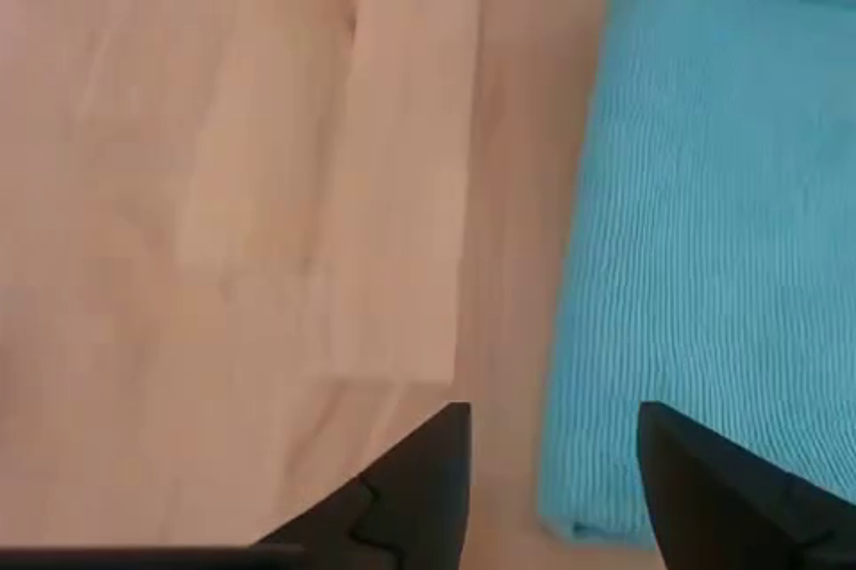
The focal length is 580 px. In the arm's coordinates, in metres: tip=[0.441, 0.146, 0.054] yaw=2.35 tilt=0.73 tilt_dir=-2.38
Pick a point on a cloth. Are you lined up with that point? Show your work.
Cloth: at (801, 301)
Where the gripper would land, going straight down: (544, 464)
Gap right in the image ≈ 0.086 m
Gap up in the image ≈ 0.054 m
Image right, in the arm's axes = (cos(yaw), sin(yaw)) = (cos(2.35), sin(2.35)) = (-0.703, 0.711)
Image up, in the arm's axes = (-sin(yaw), cos(yaw)) = (-0.711, -0.703)
Move = gap right × image right + gap up × image up = 0.086 × (-0.703, 0.711) + 0.054 × (-0.711, -0.703) = (-0.099, 0.023) m
Target = tip + move = (0.441, 0.146) + (-0.099, 0.023) = (0.342, 0.169) m
Length of the move = √((-0.099)² + 0.023²) = 0.102 m
Lined up (within 0.02 m)? 0.102 ≥ 0.02, so no
